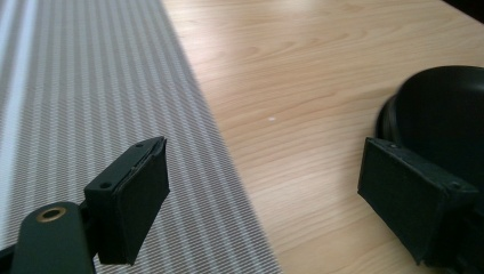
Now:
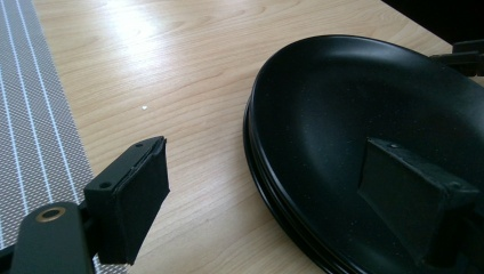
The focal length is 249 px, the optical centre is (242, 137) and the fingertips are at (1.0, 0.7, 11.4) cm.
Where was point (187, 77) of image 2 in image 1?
[304, 94]
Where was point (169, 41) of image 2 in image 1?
[283, 60]
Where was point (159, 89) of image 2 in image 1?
[281, 103]
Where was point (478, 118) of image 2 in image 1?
out of view
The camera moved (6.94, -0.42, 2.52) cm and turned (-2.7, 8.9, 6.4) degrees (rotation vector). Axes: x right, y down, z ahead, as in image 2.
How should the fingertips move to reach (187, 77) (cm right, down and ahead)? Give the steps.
In image 1: (304, 94)
Lens distortion: small
Corrected for the turn = (304, 94) rotated by (2.7, -8.9, -6.4) degrees = (259, 79)
Parallax in x = 259 - 187 = 72 px
Pixels from centre = 259 - 242 = 17 px
Depth = (focal length × move right - pixels from centre × move ahead) / parallax = (249 × 6.94 - 17 × 2.52) / 72 = (1728.06 - 42.84) / 72 = 1685.22 / 72 = 23.4 cm
Right of the camera = (x - centre x) × depth / focal length = (187 - 242) × 23.4 / 249 = -5.2 cm
Down from the camera = (y - centre y) × depth / focal length = (77 - 137) × 23.4 / 249 = -5.6 cm
Offset = (right, down, depth) - fingertips = (-5.2, -5.6, 23.4) - (1.0, 0.7, 11.4) = (-6.2, -6.3, 12.0) cm
If I closed now, would that point be between the fingertips? no
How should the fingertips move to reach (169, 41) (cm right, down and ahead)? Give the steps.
In image 1: (283, 60)
Lens distortion: small
Corrected for the turn = (283, 60) rotated by (2.7, -8.9, -6.4) degrees = (235, 46)
Parallax in x = 235 - 169 = 66 px
Pixels from centre = 235 - 242 = -7 px
Depth = (focal length × move right - pixels from centre × move ahead) / parallax = (249 × 6.94 - (-7) × 2.52) / 66 = (1728.06 - (-17.64)) / 66 = 1745.7 / 66 = 26.4 cm
Right of the camera = (x - centre x) × depth / focal length = (169 - 242) × 26.4 / 249 = -7.7 cm
Down from the camera = (y - centre y) × depth / focal length = (41 - 137) × 26.4 / 249 = -10.2 cm
Offset = (right, down, depth) - fingertips = (-7.7, -10.2, 26.4) - (1.0, 0.7, 11.4) = (-8.7, -10.9, 15.0) cm
If I closed now, would that point be between the fingertips? no
